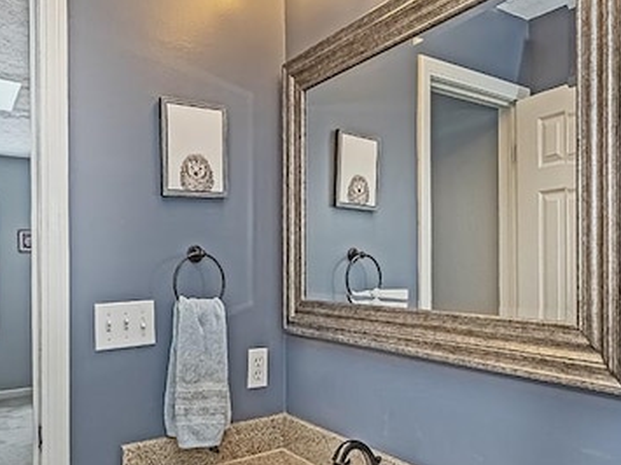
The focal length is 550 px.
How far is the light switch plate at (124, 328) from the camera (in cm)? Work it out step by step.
Edge pixels: (93, 325), (155, 325)
Real size: about 16.4 cm
Apparent size = 155 - 93 = 62 px
Distance = focal length * real size / apparent size = 550 * 16.4 / 62 = 145.5 cm
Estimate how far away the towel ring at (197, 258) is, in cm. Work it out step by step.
Edge pixels: (189, 246), (222, 300)
Real size: about 18.0 cm
Apparent size = sqrt((222 - 189)^2 + (300 - 246)^2) = 63 px
Distance = focal length * real size / apparent size = 550 * 18.0 / 63 = 157.1 cm
